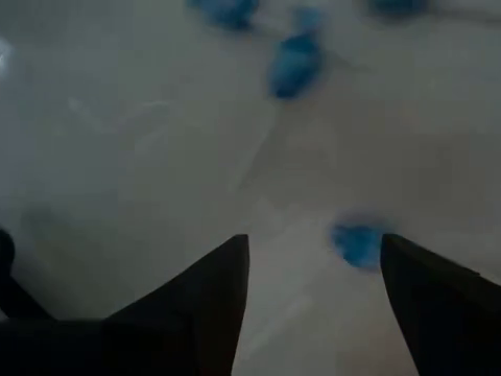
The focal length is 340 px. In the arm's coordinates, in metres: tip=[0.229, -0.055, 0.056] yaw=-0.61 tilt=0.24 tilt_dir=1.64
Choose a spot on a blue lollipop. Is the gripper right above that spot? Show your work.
Blue lollipop: pixel (356, 242)
Going straight down, the gripper lands at: (327, 208)
Gap right in the image ~ 0.016 m
Gap up in the image ~ -0.017 m
Image right, in the arm's axes = (cos(yaw), sin(yaw)) = (cos(-0.61), sin(-0.61)) = (0.820, -0.573)
Image up, in the arm's axes = (-sin(yaw), cos(yaw)) = (0.573, 0.820)
Move = gap right * image right + gap up * image up = 0.016 * (0.820, -0.573) + (-0.017) * (0.573, 0.820) = (0.003, -0.023) m
New position = tip + move = (0.229, -0.055) + (0.003, -0.023) = (0.232, -0.078) m
Length of the move = sqrt(0.003**2 + (-0.023)**2) = 0.023 m
Lined up (within 0.02 m)? 0.023 >= 0.02, so no
